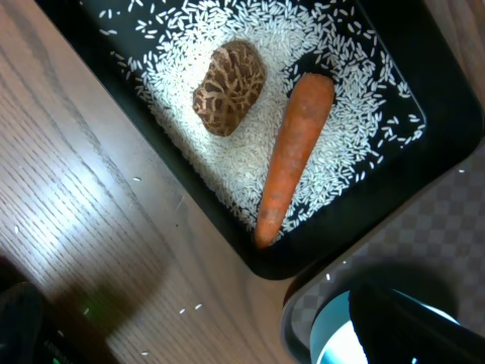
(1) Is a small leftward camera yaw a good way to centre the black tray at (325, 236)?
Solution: no
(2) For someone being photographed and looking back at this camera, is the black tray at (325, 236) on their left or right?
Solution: left
